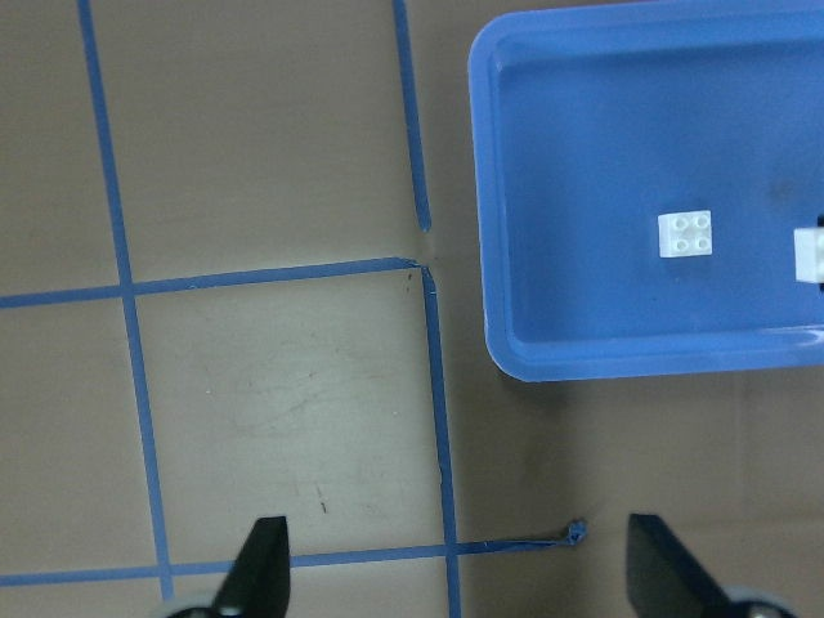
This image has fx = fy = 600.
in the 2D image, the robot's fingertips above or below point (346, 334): Below
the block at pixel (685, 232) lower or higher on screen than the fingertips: Higher
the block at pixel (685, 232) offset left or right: 19 centimetres right
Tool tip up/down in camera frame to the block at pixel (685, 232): Up
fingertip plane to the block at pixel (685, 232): 29 centimetres
